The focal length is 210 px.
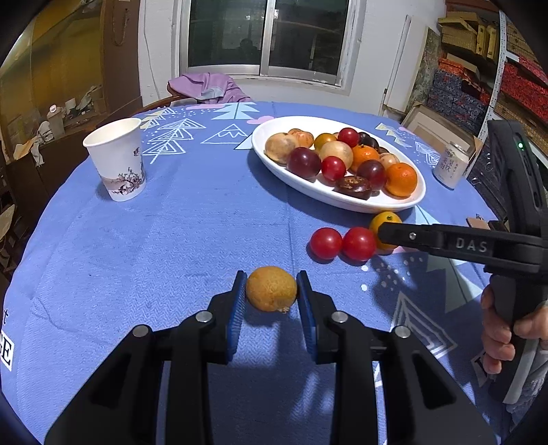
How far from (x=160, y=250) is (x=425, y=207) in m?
0.343

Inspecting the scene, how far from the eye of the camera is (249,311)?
5.50 inches

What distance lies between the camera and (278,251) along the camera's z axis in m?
0.179

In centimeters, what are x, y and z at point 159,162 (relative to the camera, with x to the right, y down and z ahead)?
(-16.1, -9.3, 26.6)

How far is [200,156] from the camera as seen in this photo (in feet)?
0.915

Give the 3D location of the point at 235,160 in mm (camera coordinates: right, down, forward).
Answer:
(-48, -89, 277)

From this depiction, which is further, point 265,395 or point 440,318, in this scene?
point 440,318

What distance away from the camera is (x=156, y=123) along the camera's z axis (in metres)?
0.368

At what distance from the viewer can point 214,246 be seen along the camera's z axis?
0.176m

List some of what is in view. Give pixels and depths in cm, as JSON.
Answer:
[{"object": "rough yellow fruit", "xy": [271, 288], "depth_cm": 10.4}]

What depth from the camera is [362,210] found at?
19.3 cm

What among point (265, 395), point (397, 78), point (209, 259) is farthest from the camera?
point (397, 78)

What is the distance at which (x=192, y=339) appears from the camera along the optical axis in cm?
6.3

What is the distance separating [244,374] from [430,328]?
161mm

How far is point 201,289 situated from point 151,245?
0.066m

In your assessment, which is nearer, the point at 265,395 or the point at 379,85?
the point at 265,395

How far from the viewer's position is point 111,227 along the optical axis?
173 mm

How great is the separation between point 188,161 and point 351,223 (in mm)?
227
